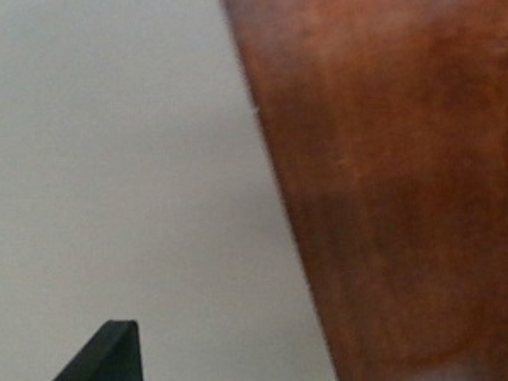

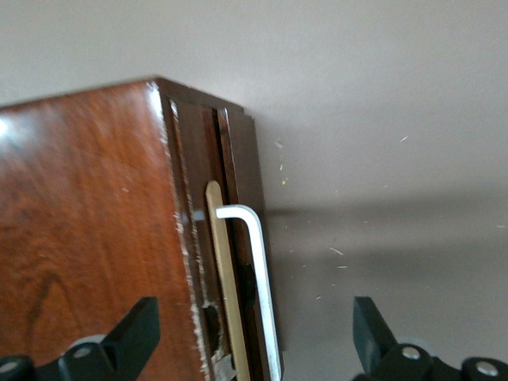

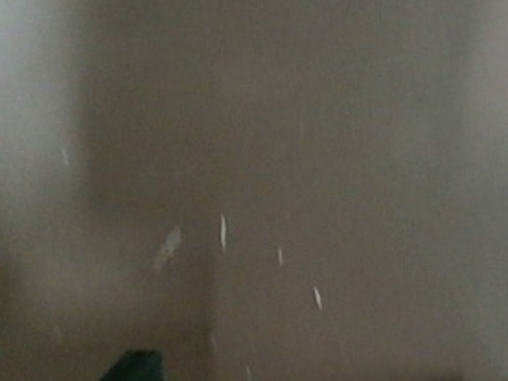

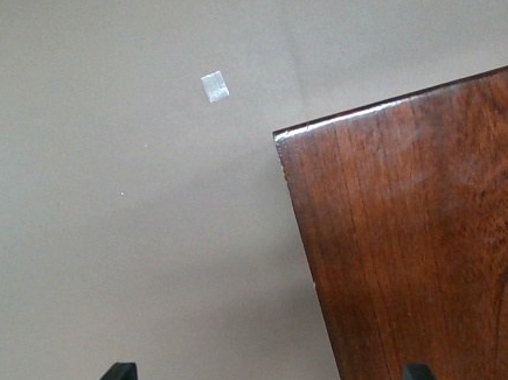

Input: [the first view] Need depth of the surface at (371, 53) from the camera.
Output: Relative to the camera, the surface at (371, 53) sits at a depth of 32.2 centimetres.
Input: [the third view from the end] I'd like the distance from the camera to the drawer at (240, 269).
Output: Looking through the camera, the drawer at (240, 269) is about 27.1 centimetres away.
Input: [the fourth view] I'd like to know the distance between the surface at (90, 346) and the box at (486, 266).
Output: Measured point to point, the surface at (90, 346) and the box at (486, 266) are 47.2 centimetres apart.
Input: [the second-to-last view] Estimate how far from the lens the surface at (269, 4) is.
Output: The distance from the camera to the surface at (269, 4) is 26.1 centimetres.
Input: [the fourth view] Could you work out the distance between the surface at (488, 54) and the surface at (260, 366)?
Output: From the surface at (488, 54) to the surface at (260, 366) it is 44.9 centimetres.
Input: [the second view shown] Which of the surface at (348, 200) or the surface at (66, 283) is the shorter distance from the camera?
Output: Of the surface at (348, 200) and the surface at (66, 283), the one in front from the camera's view is the surface at (66, 283).
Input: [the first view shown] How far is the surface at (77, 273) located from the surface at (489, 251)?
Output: The straight-line distance between the surface at (77, 273) and the surface at (489, 251) is 40.3 centimetres.
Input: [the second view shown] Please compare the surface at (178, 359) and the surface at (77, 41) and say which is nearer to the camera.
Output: Comparing the surface at (178, 359) and the surface at (77, 41), the smaller distance from the camera belongs to the surface at (178, 359).
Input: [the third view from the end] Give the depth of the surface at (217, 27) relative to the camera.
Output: Measured from the camera, the surface at (217, 27) is 38.5 centimetres away.
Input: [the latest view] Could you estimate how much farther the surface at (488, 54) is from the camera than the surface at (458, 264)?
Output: Behind the surface at (458, 264), at a greater camera distance, sits the surface at (488, 54), by 18.1 centimetres.
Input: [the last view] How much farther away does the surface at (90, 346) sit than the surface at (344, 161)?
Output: Along the viewing axis, the surface at (90, 346) lies beyond the surface at (344, 161) by 25.3 centimetres.
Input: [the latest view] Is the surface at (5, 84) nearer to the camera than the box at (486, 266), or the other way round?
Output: Weighing the box at (486, 266) against the surface at (5, 84) for camera distance, the nearer is the box at (486, 266).
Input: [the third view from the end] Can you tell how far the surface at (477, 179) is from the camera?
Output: The surface at (477, 179) has a depth from the camera of 35.3 centimetres.
